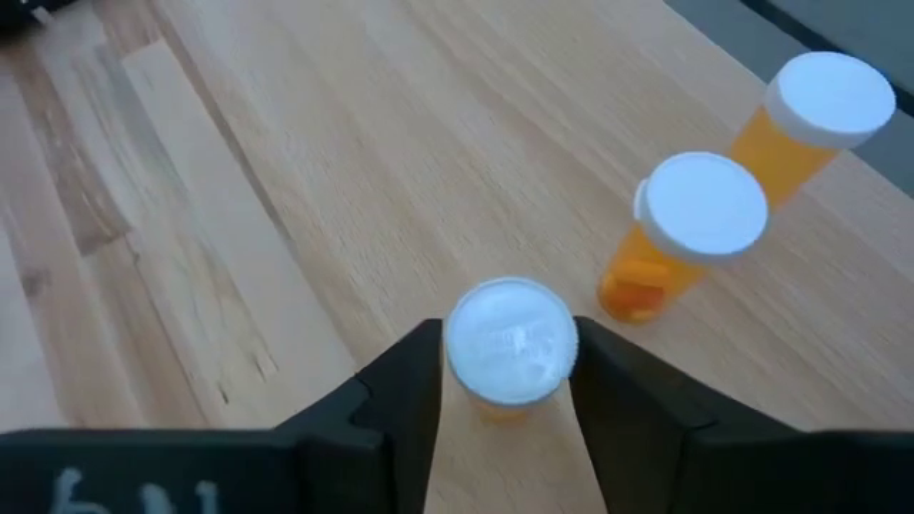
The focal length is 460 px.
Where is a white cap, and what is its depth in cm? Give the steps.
Location: (830, 97)
Opposite edges: (790, 60), (868, 138)
Span in the image = √((868 - 790)² + (138 - 60)²) = 110 px
Physical span ≈ 2.6 cm
Depth = focal length × physical span / span in the image = 460 × 2.6 / 110 = 10.9 cm
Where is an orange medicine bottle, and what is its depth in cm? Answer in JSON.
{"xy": [700, 197], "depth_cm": 9.9}
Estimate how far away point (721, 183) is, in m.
0.099
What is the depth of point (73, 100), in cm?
40.4
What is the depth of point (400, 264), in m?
0.166
